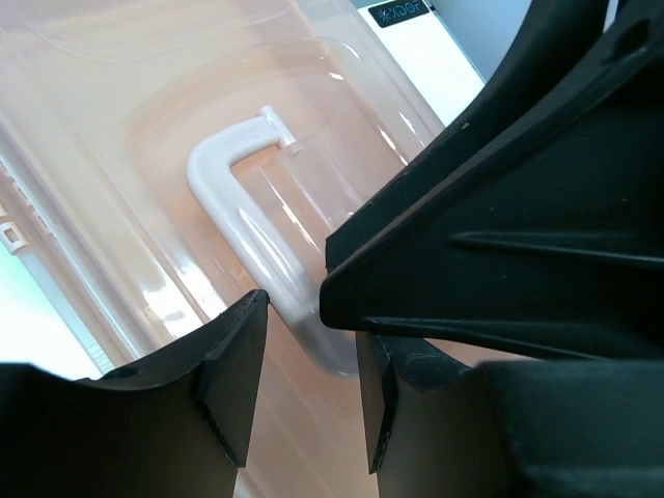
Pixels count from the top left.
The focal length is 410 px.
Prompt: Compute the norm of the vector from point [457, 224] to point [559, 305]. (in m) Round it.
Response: about 0.03 m

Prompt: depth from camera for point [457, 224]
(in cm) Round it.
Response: about 9 cm

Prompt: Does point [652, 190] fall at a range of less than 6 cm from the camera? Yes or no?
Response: no

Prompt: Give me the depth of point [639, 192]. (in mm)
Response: about 81 mm

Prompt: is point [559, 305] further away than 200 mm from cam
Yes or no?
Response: no

